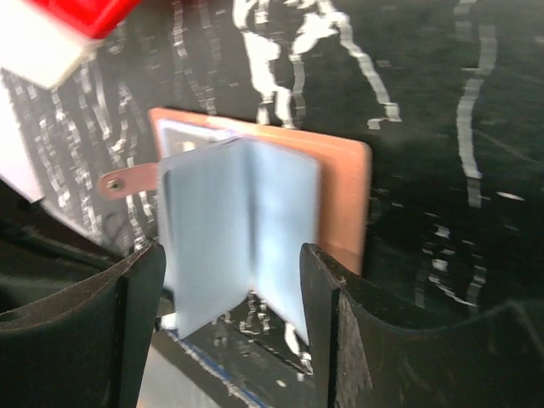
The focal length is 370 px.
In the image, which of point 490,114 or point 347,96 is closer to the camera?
point 490,114

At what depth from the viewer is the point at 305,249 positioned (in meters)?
0.138

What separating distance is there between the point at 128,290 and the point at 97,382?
27 millimetres

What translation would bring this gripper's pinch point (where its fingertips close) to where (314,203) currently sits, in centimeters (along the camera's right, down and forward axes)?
(3.6, -1.9, 1.5)

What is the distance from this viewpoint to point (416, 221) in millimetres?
142

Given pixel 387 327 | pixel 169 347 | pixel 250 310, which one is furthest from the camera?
pixel 169 347

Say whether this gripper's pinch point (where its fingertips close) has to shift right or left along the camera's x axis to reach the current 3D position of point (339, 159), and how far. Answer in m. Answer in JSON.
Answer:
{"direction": "right", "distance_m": 0.045}

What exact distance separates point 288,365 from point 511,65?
8.15 inches

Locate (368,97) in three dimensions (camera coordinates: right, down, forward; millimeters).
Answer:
(35, -39, 137)

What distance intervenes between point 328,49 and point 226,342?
239mm

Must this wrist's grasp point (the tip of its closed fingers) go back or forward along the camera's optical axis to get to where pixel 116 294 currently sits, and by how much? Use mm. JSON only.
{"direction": "back", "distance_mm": 55}

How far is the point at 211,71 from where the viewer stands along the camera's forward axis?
0.193 metres

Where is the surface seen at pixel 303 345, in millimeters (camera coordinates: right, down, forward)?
(18, 85, 221)

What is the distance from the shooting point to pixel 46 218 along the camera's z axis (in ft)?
0.529

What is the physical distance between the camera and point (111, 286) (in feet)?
0.303

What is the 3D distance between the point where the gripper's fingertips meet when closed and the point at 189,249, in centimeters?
2.9

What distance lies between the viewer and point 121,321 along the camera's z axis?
0.096 metres

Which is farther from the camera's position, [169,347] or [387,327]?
[169,347]

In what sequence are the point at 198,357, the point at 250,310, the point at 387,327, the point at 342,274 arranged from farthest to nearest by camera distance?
the point at 198,357, the point at 250,310, the point at 342,274, the point at 387,327

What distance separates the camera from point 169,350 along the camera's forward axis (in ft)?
1.339

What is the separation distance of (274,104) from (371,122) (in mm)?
50

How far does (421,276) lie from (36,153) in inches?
23.06

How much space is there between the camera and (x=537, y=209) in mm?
113

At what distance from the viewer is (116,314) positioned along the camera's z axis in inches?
3.66

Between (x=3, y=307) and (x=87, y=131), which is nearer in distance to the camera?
(x=3, y=307)

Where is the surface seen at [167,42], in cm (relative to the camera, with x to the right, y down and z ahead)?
(-6.1, -9.4, 21.1)

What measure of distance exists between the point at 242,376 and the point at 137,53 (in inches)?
10.05
